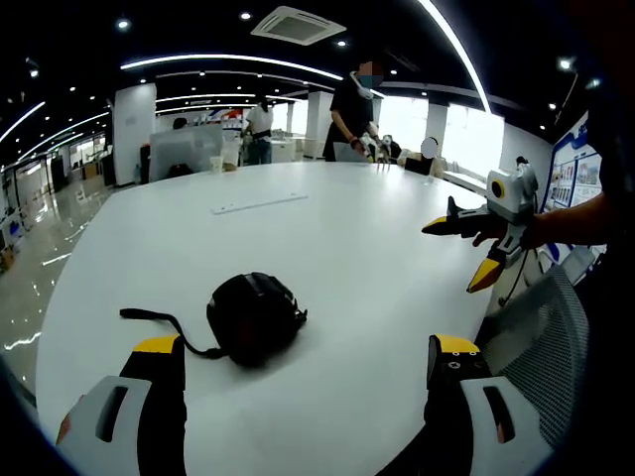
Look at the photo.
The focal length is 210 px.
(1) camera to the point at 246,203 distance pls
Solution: 575 mm
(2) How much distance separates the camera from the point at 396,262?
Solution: 382 mm
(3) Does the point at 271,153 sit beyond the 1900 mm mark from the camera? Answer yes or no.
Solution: yes
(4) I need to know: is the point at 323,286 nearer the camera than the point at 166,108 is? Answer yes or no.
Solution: yes
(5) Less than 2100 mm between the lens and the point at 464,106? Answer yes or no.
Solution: no
